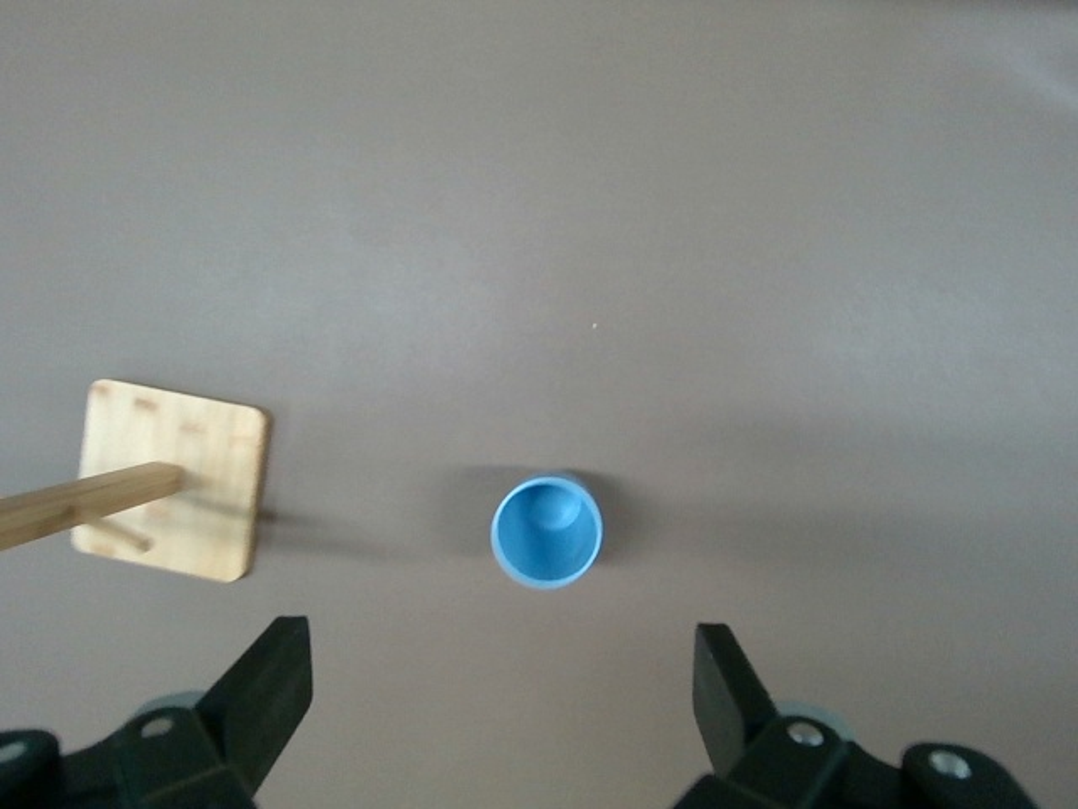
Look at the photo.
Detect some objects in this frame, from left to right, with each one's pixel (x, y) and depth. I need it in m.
wooden mug holder: [169, 481], 0.563 m
blue cup: [548, 531], 0.571 m

